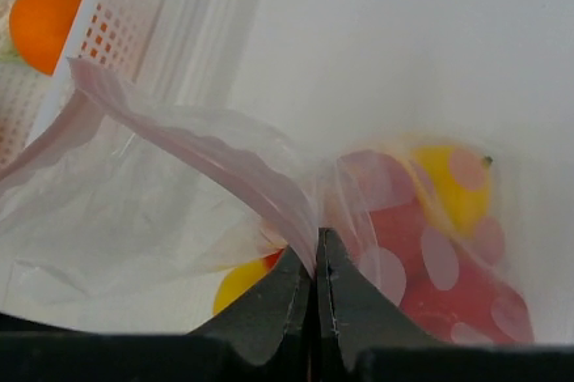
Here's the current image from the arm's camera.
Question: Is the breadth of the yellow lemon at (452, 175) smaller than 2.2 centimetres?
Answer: no

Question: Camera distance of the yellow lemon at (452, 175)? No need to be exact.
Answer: roughly 34 centimetres

